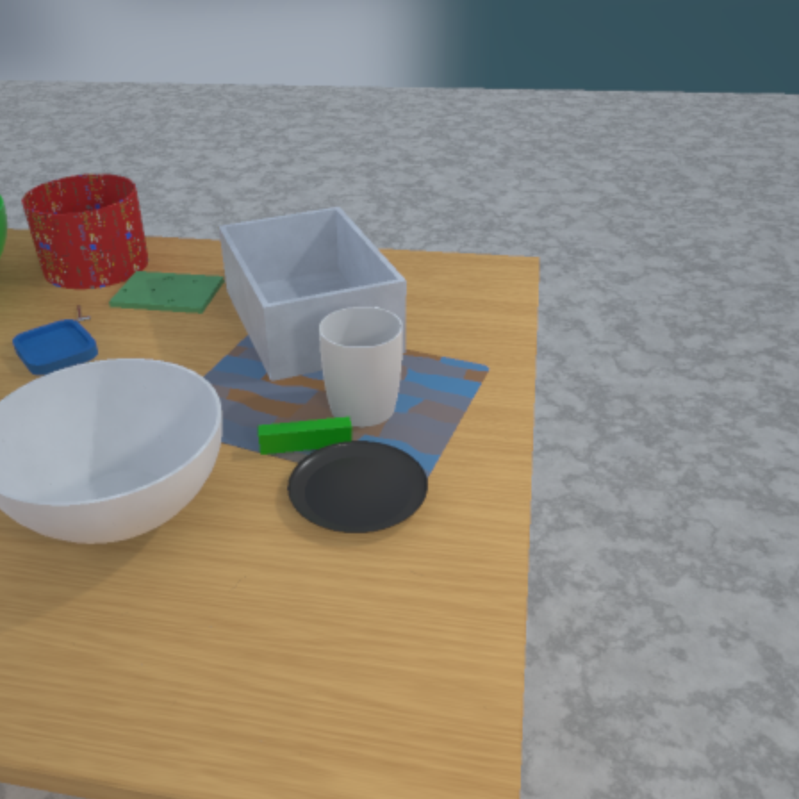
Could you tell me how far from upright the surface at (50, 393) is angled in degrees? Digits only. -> 9
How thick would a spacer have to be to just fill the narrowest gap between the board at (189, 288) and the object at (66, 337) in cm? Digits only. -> 7.0
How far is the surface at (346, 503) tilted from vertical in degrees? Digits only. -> 90
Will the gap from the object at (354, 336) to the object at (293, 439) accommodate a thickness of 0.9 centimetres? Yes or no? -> Yes
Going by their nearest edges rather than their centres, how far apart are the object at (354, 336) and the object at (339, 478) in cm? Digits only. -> 3.8
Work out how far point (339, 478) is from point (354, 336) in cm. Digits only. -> 18.6
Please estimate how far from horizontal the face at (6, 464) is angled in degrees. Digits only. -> 63
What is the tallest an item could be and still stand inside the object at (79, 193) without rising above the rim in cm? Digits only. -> 11.5
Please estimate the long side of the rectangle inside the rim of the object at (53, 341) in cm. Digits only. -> 8.6
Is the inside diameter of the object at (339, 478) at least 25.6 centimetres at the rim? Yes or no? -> No
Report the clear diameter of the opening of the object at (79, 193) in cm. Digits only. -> 15.9
